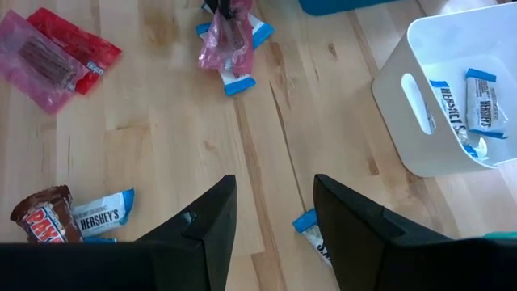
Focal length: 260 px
**Question:** If air were blown at the pink packet near [40, 69] from the outside inward toward the photo's middle, which way would the pink packet near [40, 69] be pushed, left or right?
(1) right
(2) left
**Answer:** 1

**Question:** I want to add a text label beside the pink packet near [40, 69] on its side away from the gripper. Should it go to the left or right of the pink packet near [40, 69]?
(1) left
(2) right
**Answer:** 1

**Question:** Measuring distance in pixels from the image's bottom edge, which of the pink packet near [40, 69] or the brown candy bar near [42, 214] is farther?
(1) the pink packet
(2) the brown candy bar
**Answer:** 1

